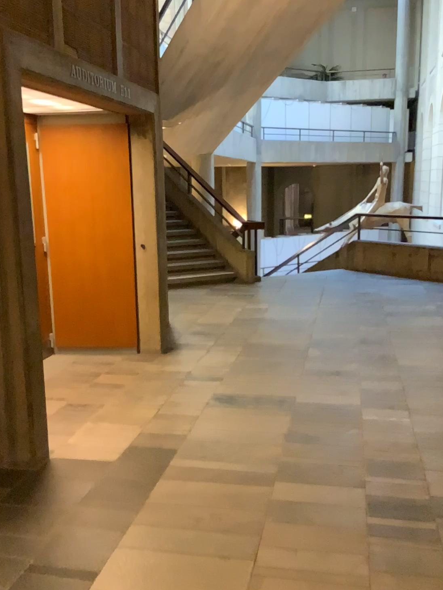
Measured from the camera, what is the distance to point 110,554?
104 inches

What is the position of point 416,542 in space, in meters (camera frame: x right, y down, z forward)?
(0.81, 1.03, 2.68)

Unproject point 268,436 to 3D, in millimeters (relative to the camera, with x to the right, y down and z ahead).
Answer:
(277, 841, 3820)

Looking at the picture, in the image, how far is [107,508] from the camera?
3.01m

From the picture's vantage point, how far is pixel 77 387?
4.79m

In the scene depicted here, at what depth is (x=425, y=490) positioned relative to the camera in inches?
123

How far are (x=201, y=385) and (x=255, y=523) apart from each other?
6.38 ft

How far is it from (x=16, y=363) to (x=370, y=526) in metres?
1.96

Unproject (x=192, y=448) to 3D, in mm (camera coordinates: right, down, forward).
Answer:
(-166, 879, 3672)

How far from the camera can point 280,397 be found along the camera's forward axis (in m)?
4.47

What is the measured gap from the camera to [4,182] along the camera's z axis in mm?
3244

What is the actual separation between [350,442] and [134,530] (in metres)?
1.45

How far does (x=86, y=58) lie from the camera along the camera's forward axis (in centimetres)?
487

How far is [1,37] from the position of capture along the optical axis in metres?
3.21

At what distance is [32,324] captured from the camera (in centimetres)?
345
